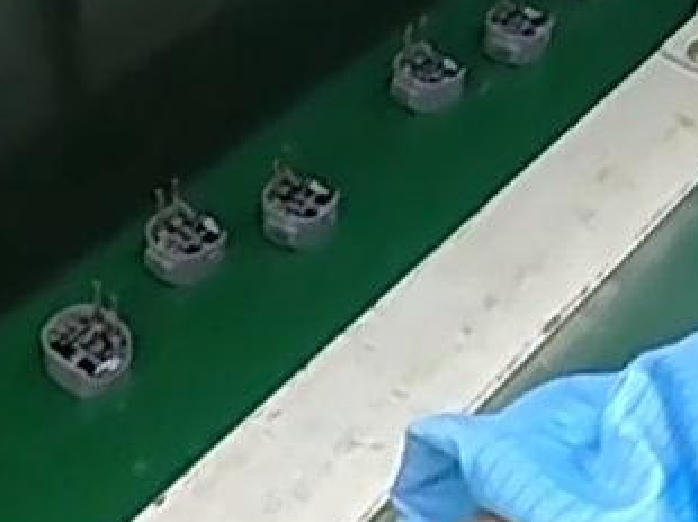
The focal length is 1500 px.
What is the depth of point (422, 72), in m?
0.580
